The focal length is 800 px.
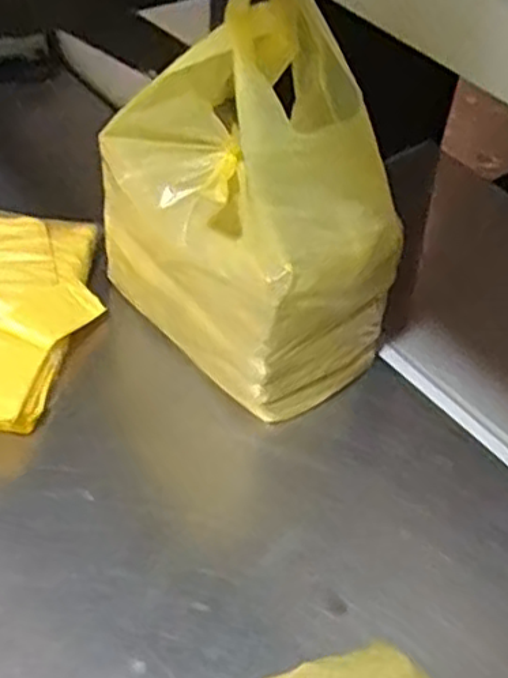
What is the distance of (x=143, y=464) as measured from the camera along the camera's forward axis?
2.163 feet

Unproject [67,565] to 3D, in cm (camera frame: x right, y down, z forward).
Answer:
(-14.0, 17.0, 58.9)

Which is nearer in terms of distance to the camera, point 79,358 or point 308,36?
point 308,36

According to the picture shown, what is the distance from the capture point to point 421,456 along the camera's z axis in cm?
66.0

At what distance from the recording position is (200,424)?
2.279 ft

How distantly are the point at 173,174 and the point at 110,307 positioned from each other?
0.167 meters

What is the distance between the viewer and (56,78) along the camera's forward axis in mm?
1035

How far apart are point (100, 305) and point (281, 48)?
0.320 metres

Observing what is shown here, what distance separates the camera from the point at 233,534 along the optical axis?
2.067 feet

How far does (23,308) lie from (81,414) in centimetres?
12.1

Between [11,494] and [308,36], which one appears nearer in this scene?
[308,36]

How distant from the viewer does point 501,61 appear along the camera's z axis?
1.894 ft

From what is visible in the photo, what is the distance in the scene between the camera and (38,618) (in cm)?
55.7

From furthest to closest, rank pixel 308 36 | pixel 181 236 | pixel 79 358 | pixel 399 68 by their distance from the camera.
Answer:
pixel 399 68 > pixel 79 358 > pixel 181 236 > pixel 308 36

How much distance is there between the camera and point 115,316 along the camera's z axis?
75.4cm

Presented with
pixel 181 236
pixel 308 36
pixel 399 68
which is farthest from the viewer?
pixel 399 68

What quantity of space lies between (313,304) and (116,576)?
254 mm

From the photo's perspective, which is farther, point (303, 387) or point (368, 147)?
point (303, 387)

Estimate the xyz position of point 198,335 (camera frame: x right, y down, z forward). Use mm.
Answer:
(-46, -2, 663)

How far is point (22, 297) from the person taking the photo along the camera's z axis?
0.741 metres

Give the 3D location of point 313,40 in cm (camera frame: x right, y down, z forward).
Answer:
(4.0, -19.5, 54.6)

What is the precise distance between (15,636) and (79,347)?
0.271 metres

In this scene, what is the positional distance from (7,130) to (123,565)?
2.219 ft
